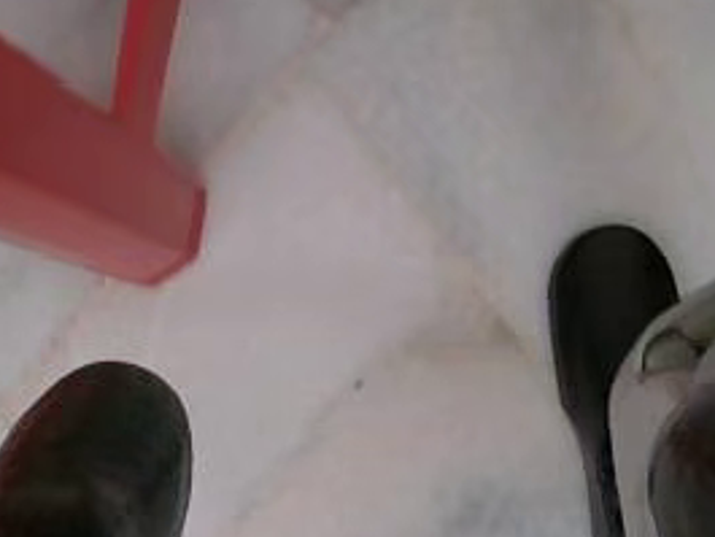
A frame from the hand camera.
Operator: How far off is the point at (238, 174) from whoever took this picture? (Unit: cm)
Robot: About 63.1 centimetres from the camera.
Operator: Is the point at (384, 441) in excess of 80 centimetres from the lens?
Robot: No.
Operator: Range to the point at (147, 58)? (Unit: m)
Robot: I'd estimate 0.518 metres.
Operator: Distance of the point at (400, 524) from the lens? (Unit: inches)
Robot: 24.4 inches.
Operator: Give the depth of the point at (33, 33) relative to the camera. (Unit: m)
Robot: Around 0.629 metres.
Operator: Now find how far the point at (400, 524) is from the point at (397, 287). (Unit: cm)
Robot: Roughly 13.5 centimetres.
